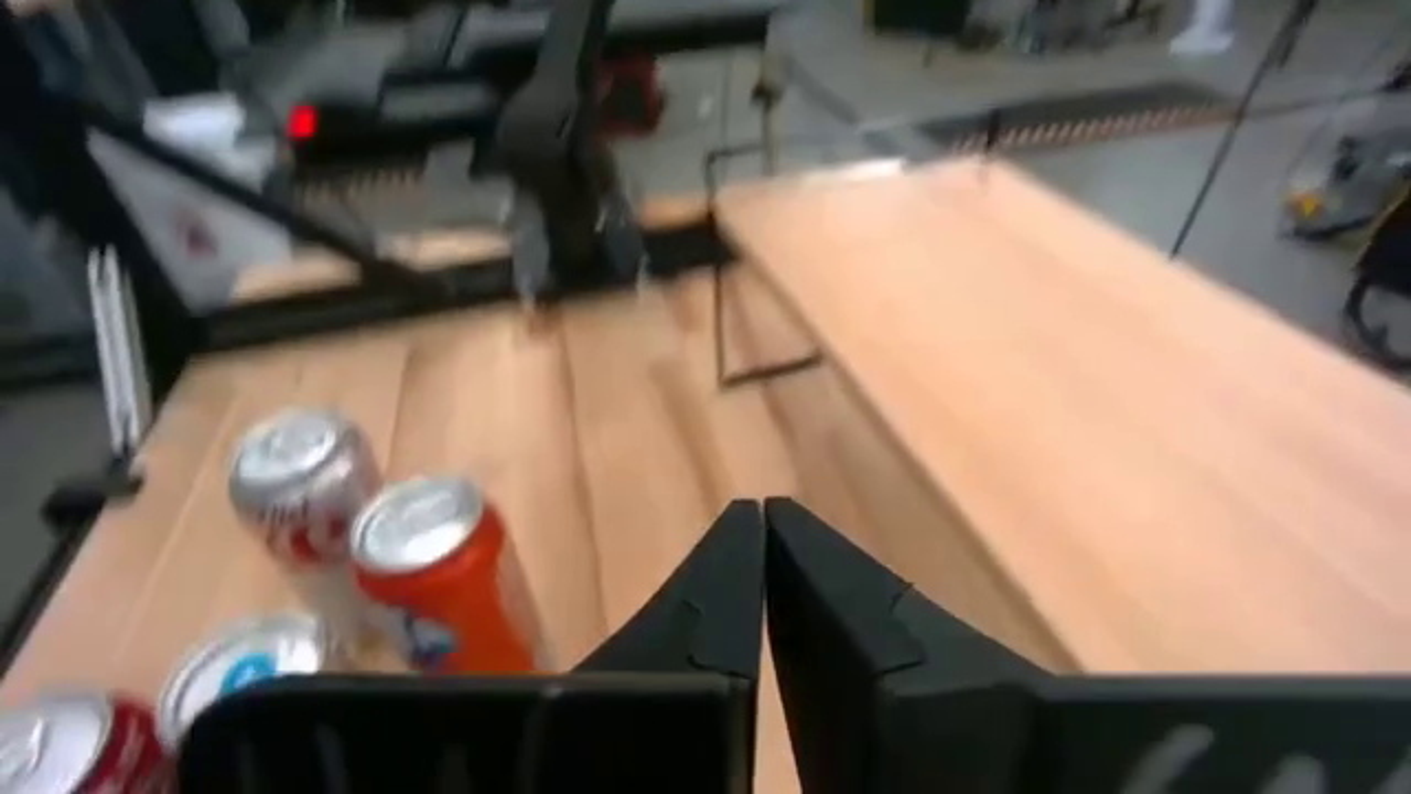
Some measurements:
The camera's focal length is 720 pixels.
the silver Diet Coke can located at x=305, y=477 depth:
32.8 cm
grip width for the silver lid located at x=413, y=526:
5.2 cm
